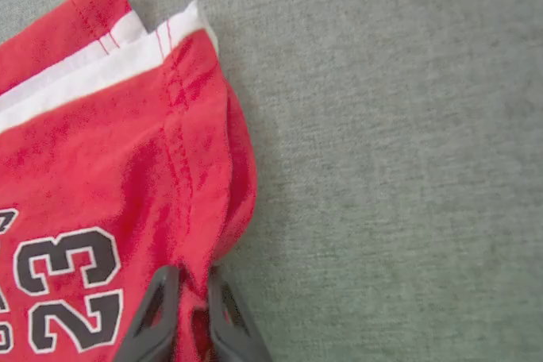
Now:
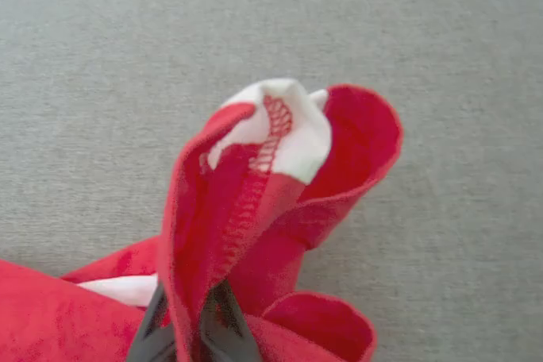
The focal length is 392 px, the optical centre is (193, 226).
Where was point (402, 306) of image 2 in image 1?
[488, 4]
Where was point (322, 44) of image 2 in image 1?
out of view
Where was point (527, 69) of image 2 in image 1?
out of view
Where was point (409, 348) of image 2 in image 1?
[504, 49]
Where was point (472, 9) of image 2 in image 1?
out of view
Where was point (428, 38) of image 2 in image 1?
out of view
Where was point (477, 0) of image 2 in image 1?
out of view
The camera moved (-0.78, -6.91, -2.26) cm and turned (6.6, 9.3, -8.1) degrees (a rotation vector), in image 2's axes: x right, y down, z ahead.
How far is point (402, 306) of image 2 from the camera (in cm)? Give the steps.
Match in image 1: (488, 4)
Lens distortion: too large to triangulate
Depth by eye ≈ 14.8 cm
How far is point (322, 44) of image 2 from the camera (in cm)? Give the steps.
Match in image 1: out of view, so can't triangulate
Depth by eye ≈ 21.0 cm
